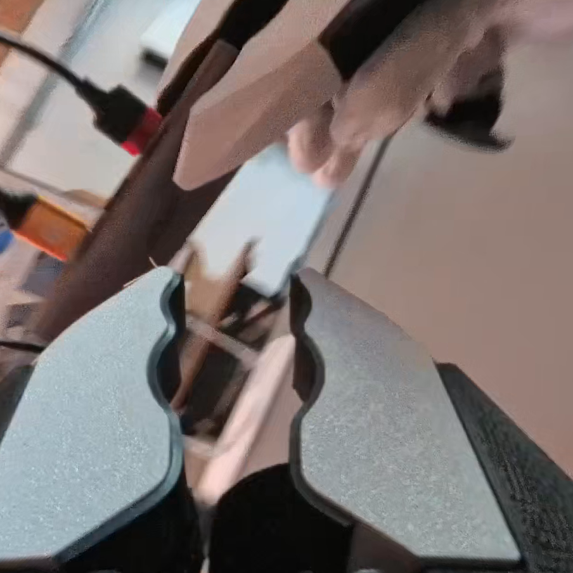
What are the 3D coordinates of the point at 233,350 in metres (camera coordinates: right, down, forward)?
(-0.079, 0.091, 0.706)

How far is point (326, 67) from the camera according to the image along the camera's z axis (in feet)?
0.447

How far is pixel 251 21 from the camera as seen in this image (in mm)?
166

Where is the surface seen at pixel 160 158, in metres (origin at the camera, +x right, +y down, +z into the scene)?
(-0.039, -0.038, 0.154)

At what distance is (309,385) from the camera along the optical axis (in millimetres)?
102

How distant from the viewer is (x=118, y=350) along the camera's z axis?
0.094 meters

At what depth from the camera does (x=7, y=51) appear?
4.325 metres

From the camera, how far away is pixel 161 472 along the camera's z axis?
7.0 centimetres

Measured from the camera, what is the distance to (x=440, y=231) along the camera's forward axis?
40.2 cm

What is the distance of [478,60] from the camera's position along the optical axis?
0.197 m

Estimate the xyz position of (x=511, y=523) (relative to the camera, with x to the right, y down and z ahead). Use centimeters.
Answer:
(2.9, 3.1, 6.8)

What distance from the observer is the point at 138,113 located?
149 mm
